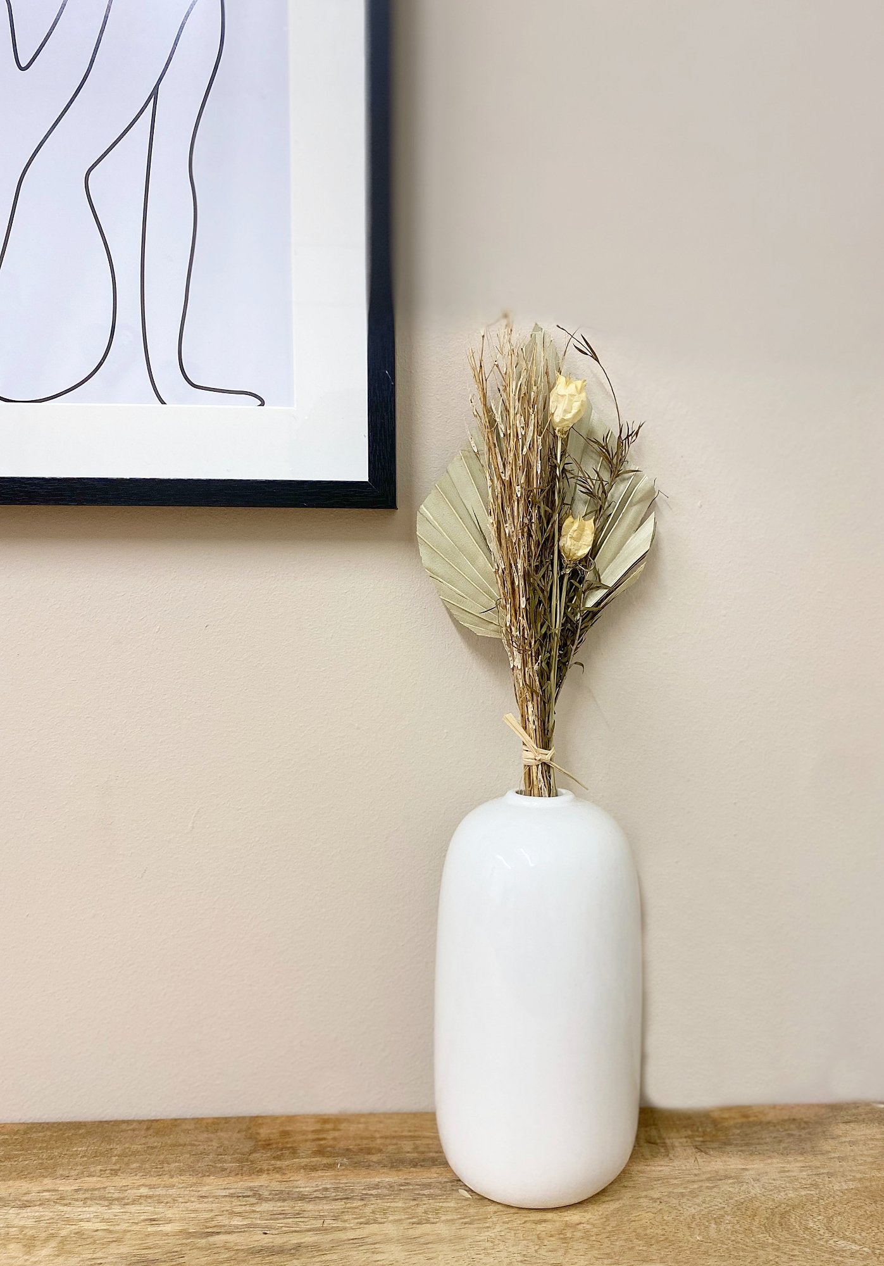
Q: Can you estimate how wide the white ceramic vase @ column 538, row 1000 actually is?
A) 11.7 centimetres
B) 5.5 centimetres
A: A) 11.7 centimetres
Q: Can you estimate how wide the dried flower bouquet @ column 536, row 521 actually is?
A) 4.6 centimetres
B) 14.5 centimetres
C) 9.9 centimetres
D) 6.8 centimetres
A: B) 14.5 centimetres
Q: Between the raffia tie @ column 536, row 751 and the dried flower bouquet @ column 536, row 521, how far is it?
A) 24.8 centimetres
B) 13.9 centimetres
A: B) 13.9 centimetres
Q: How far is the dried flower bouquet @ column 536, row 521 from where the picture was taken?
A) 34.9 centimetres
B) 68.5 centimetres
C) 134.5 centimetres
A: B) 68.5 centimetres
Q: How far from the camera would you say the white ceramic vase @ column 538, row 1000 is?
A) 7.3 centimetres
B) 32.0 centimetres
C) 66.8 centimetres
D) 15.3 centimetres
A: C) 66.8 centimetres
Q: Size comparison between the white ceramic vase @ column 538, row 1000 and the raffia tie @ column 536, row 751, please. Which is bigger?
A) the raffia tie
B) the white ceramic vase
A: B) the white ceramic vase
